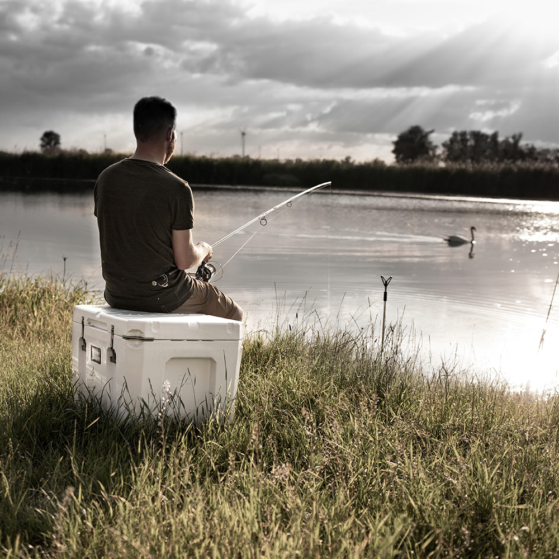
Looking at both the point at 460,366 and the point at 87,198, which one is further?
the point at 87,198

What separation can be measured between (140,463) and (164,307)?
2.76 ft

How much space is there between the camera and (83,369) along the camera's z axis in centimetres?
279

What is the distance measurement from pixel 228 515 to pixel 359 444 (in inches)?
27.1

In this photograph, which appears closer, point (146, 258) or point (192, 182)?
point (146, 258)

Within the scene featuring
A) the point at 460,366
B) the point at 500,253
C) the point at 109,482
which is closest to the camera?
the point at 109,482

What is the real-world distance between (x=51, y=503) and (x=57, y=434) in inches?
26.3

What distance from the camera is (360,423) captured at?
2438 mm

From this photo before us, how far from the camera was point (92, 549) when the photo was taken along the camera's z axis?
5.30 ft

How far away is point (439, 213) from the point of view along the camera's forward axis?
1021 inches

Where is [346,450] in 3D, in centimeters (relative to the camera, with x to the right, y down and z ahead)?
(23, 59, 214)

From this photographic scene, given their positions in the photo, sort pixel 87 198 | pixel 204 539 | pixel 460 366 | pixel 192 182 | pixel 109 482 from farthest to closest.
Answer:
1. pixel 192 182
2. pixel 87 198
3. pixel 460 366
4. pixel 109 482
5. pixel 204 539

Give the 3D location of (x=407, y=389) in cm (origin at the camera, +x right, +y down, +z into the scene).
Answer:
(65, 56, 316)

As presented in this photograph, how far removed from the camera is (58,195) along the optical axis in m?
24.9

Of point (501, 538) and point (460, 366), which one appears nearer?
point (501, 538)

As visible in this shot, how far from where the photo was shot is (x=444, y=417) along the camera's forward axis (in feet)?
9.02

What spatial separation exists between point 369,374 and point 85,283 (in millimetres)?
3814

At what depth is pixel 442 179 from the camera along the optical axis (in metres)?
28.9

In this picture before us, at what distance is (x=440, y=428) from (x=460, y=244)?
1603 centimetres

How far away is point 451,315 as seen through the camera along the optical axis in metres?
7.66

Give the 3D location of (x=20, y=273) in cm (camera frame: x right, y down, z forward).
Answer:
(-251, -6, 601)

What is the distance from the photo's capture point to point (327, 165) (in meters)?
28.7

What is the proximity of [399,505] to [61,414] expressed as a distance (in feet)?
4.61
